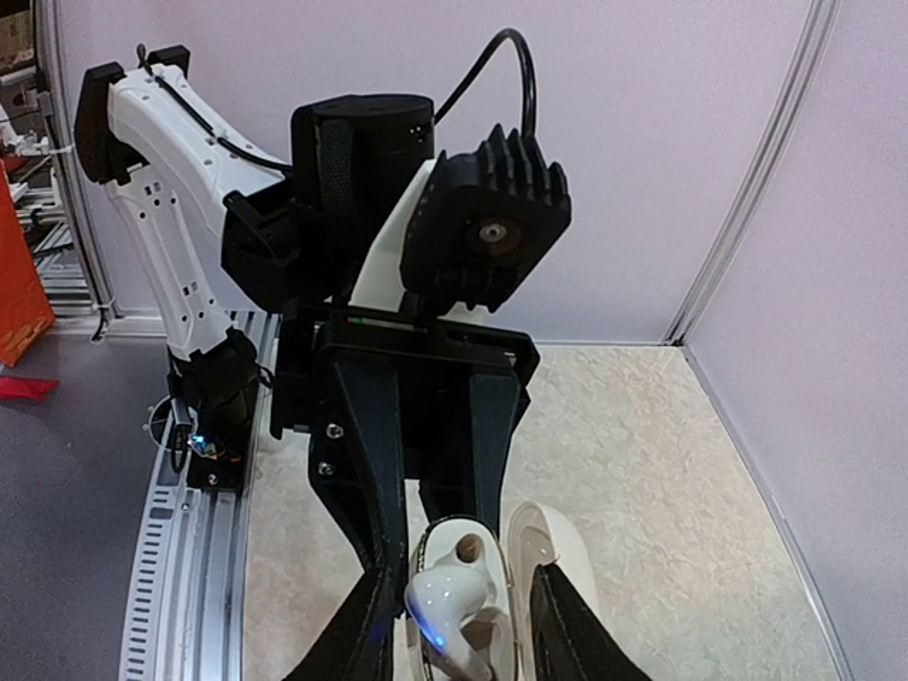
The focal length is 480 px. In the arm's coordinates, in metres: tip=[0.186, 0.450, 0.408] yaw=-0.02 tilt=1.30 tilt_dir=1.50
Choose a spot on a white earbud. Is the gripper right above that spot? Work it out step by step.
White earbud: at (446, 595)
Spot straight below the gripper: (456, 598)
Error right in the picture ~ -0.003 m
Error up in the picture ~ 0.001 m
Picture right, in the arm's axes = (cos(yaw), sin(yaw)) = (cos(-0.02), sin(-0.02)) = (1.000, -0.020)
Picture up, in the arm's axes = (-sin(yaw), cos(yaw)) = (0.020, 1.000)
Move = error right * picture right + error up * picture up = -0.003 * (1.000, -0.020) + 0.001 * (0.020, 1.000) = (-0.003, 0.001) m
Target = tip + move = (0.186, 0.450) + (-0.003, 0.001) = (0.183, 0.451) m
Length of the move = sqrt((-0.003)**2 + 0.001**2) = 0.003 m
Lined up (within 0.02 m)? 0.003 < 0.02, so yes
